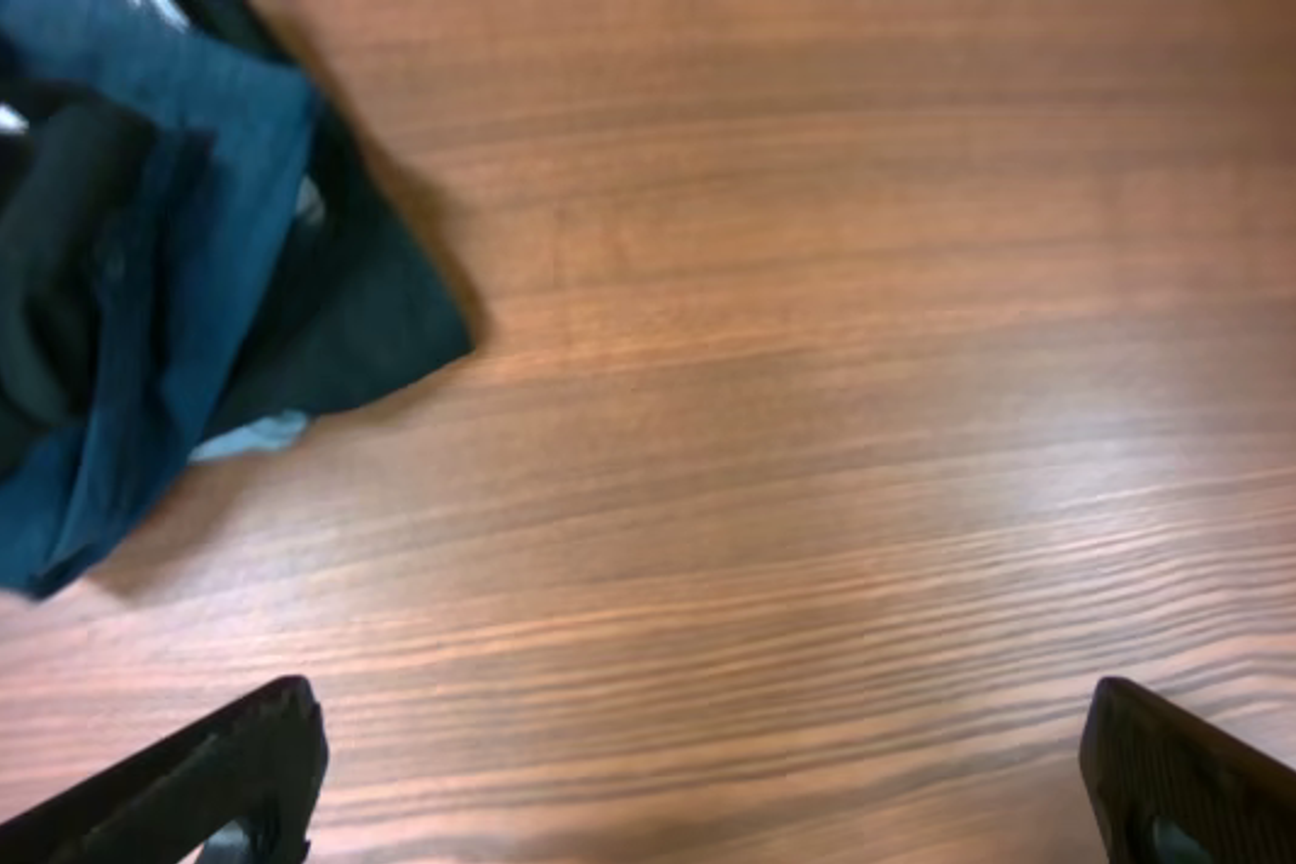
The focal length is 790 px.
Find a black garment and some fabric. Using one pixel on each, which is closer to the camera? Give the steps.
Black garment: at (32, 178), depth ≈ 28.0 cm
Fabric: at (192, 243), depth ≈ 33.5 cm
Comparison: 28.0 < 33.5
Closer to the camera: black garment
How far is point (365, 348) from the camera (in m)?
0.39
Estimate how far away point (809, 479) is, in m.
0.47
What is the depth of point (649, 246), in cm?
47.3
